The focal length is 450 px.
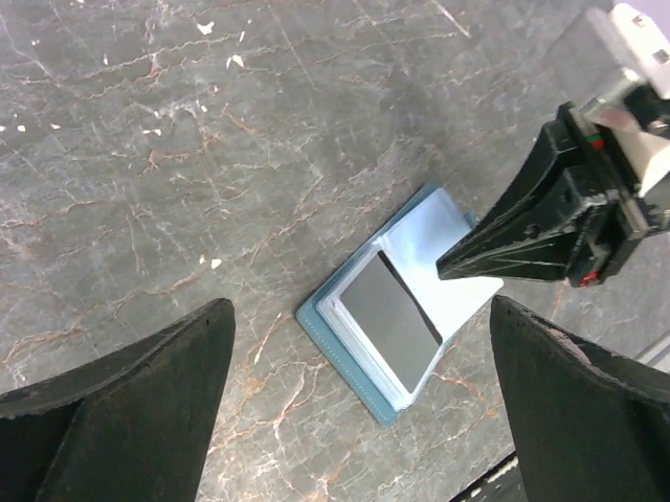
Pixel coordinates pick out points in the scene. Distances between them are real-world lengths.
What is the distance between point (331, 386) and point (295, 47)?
0.23 m

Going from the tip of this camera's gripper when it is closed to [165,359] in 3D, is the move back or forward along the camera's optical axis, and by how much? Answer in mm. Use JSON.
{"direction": "back", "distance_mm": 48}

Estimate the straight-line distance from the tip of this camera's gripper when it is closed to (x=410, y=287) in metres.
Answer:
0.18

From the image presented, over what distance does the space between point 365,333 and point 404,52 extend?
0.23m

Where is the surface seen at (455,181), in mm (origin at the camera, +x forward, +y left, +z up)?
(378, -103, 59)

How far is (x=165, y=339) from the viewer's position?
0.11m

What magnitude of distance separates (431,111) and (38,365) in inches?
12.52

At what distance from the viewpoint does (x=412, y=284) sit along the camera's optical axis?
0.32 m

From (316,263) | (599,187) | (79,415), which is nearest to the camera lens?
(79,415)

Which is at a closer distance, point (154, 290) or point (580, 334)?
point (154, 290)

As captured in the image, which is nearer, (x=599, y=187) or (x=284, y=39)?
(x=599, y=187)

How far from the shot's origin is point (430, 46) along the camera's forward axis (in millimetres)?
384

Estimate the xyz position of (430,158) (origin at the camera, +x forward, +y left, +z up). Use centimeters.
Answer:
(36.6, -7.9, 7.6)

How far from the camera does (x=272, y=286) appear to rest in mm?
279

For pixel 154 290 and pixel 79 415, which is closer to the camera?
pixel 79 415

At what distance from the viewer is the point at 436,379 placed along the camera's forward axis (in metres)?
0.34

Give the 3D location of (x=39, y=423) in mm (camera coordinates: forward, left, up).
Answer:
(63, 40, -23)

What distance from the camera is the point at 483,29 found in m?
0.43

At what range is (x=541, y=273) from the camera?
11.14 inches

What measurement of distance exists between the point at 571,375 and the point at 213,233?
0.704 feet

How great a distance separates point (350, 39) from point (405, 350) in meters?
0.23

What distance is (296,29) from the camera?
31.4 centimetres

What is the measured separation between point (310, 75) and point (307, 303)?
15.7 cm

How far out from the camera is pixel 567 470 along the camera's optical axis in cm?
8.9

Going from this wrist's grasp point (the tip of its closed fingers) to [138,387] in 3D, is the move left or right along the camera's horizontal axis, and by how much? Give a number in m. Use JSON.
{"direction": "left", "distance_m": 0.046}

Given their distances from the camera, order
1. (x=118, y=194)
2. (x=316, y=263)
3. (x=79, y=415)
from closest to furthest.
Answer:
(x=79, y=415) → (x=118, y=194) → (x=316, y=263)

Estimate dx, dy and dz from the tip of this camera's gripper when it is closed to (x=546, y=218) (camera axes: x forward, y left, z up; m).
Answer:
(0.081, -0.103, 0.036)
